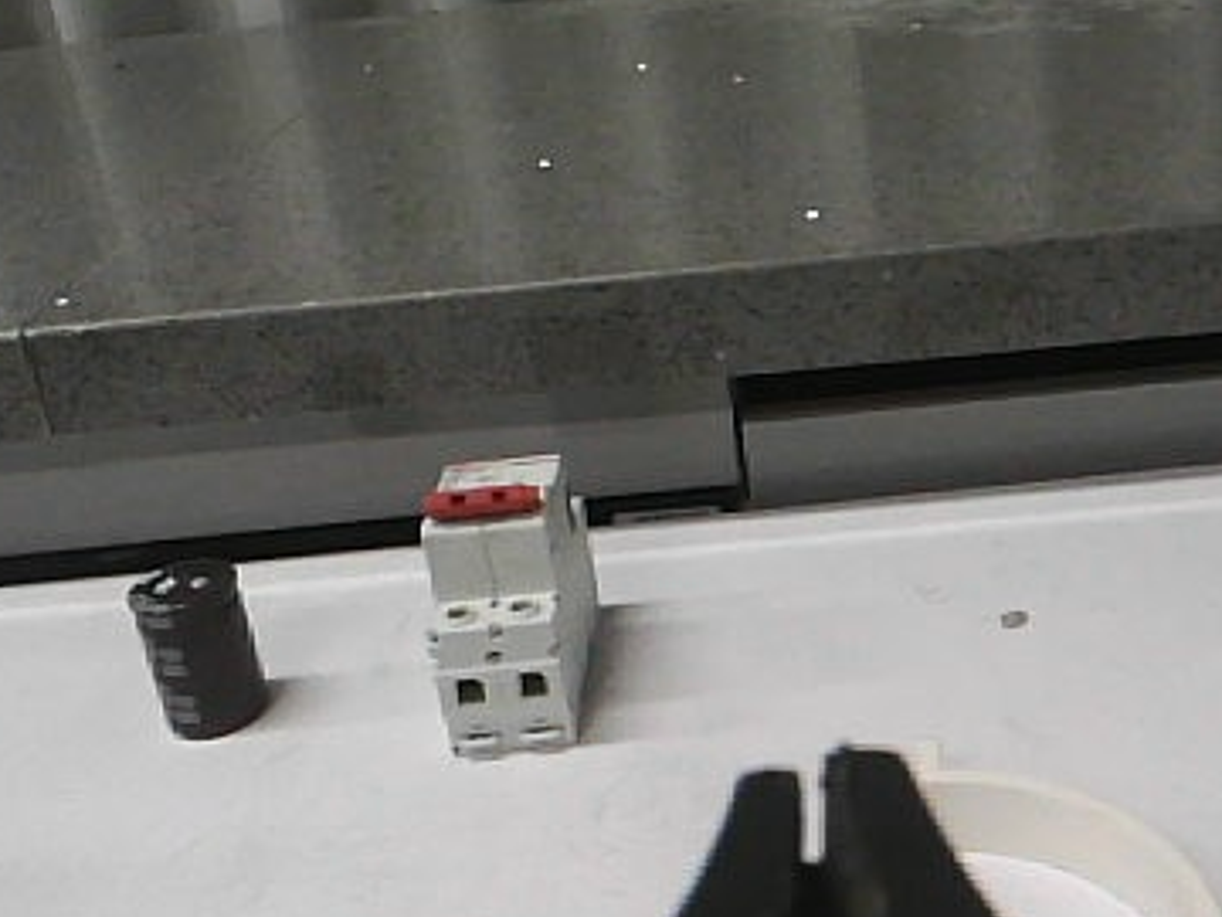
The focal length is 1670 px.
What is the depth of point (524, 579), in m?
0.469
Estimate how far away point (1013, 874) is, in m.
0.409
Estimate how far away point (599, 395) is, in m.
0.578
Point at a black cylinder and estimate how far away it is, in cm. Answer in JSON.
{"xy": [188, 609], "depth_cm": 48.4}
